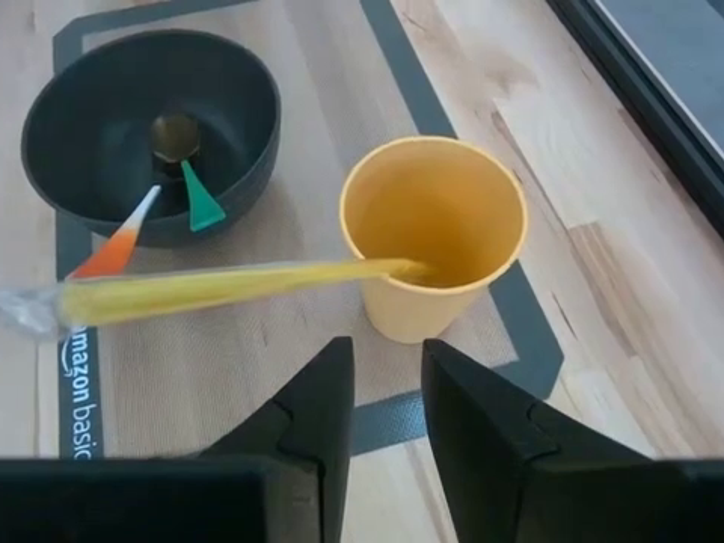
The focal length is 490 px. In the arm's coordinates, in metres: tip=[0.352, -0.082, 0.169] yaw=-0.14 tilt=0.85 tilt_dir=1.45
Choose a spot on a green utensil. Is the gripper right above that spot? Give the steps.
Green utensil: at (201, 199)
Spot straight below the gripper: (369, 464)
Gap right in the picture ~ -0.085 m
Gap up in the picture ~ 0.114 m
Picture right, in the arm's axes = (cos(yaw), sin(yaw)) = (cos(-0.14), sin(-0.14)) = (0.990, -0.140)
Picture up, in the arm's axes = (-sin(yaw), cos(yaw)) = (0.140, 0.990)
Move = gap right * picture right + gap up * picture up = -0.085 * (0.990, -0.140) + 0.114 * (0.140, 0.990) = (-0.068, 0.125) m
Goal = tip + move = (0.352, -0.082) + (-0.068, 0.125) = (0.284, 0.043) m
Distance to move = sqrt((-0.068)**2 + 0.125**2) = 0.142 m
Lined up (within 0.02 m)? 0.142 >= 0.02, so no
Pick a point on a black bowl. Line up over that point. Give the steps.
Black bowl: at (107, 144)
Spot straight below the gripper: (369, 464)
Gap right in the picture ~ -0.171 m
Gap up in the picture ~ 0.194 m
Picture right, in the arm's axes = (cos(yaw), sin(yaw)) = (cos(-0.14), sin(-0.14)) = (0.990, -0.140)
Picture up, in the arm's axes = (-sin(yaw), cos(yaw)) = (0.140, 0.990)
Move = gap right * picture right + gap up * picture up = -0.171 * (0.990, -0.140) + 0.194 * (0.140, 0.990) = (-0.142, 0.216) m
Goal = tip + move = (0.352, -0.082) + (-0.142, 0.216) = (0.210, 0.134) m
Distance to move = sqrt((-0.142)**2 + 0.216**2) = 0.258 m
Lined up before the move (within 0.02 m)? 0.258 >= 0.02, so no
